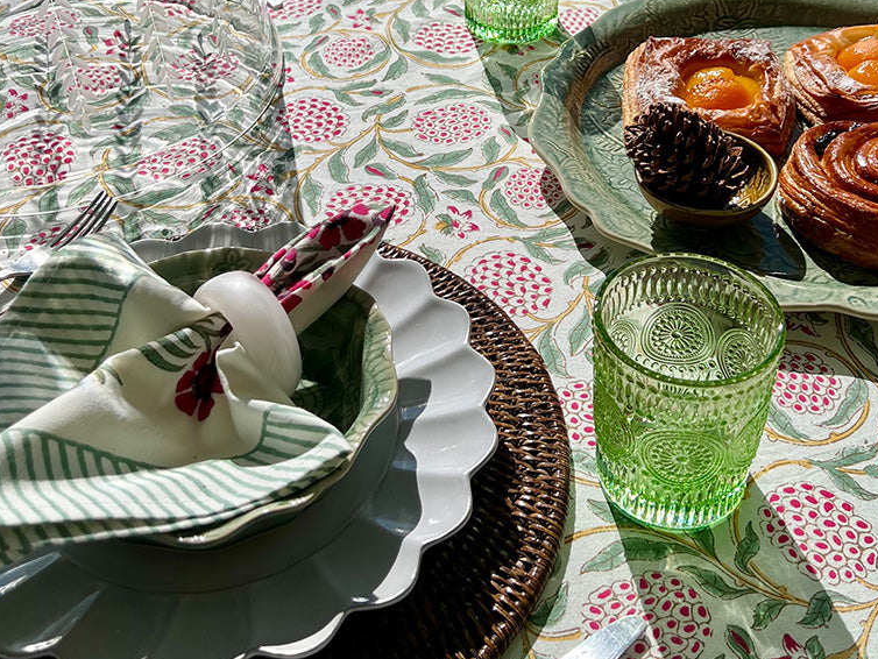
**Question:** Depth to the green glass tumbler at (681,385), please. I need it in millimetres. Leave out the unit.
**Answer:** 692

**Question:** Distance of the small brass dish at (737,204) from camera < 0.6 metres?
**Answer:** nope

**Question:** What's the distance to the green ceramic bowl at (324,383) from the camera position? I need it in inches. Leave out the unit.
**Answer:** 29.6

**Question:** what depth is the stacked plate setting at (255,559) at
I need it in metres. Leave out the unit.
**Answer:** 0.684

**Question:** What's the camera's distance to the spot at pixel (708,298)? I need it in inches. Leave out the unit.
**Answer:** 30.3

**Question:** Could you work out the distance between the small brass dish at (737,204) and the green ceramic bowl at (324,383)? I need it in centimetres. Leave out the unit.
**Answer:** 27.3

